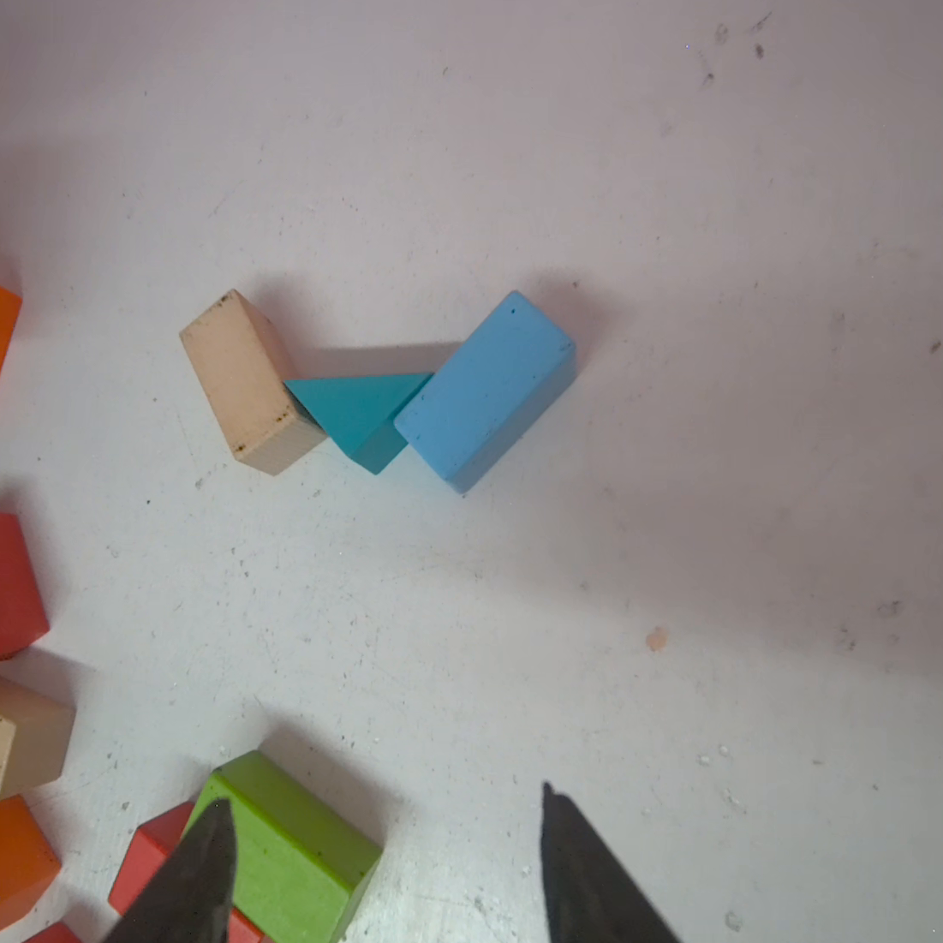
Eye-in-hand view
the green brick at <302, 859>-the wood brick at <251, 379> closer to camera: the green brick
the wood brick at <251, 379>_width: 0.033 meters
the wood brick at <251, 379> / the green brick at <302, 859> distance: 0.155 meters
